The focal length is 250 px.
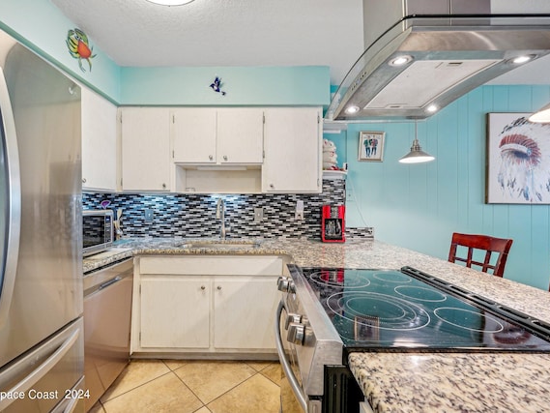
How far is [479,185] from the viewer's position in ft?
8.43

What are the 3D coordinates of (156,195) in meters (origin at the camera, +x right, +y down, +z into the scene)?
(-1.16, -0.10, 2.34)

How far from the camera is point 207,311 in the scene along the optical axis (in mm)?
1831

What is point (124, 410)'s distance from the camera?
1.40 metres

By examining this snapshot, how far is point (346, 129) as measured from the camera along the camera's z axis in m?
2.44

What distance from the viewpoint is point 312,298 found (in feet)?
2.80

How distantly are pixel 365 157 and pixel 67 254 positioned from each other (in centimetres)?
246

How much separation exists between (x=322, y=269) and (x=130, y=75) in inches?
89.1

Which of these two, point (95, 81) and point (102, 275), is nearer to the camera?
point (102, 275)

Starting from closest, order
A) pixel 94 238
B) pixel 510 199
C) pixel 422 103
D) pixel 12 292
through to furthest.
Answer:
pixel 12 292
pixel 422 103
pixel 94 238
pixel 510 199

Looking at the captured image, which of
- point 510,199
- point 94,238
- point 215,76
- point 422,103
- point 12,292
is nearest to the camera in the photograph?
point 12,292

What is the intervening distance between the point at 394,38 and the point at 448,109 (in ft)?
7.20

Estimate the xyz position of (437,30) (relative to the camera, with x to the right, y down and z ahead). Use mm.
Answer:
(491, -535, 777)

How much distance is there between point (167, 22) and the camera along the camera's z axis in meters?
1.60

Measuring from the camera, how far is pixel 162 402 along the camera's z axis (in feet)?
4.82

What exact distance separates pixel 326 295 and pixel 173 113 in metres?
2.00

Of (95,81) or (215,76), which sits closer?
(95,81)

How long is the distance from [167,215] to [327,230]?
152 cm

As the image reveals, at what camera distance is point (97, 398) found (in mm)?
1380

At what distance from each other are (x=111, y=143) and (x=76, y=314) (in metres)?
1.48

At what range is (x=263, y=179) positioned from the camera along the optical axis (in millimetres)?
2169

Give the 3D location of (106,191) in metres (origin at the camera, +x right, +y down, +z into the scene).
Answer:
(-1.39, -0.13, 1.97)

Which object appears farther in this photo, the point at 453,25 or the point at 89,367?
the point at 89,367
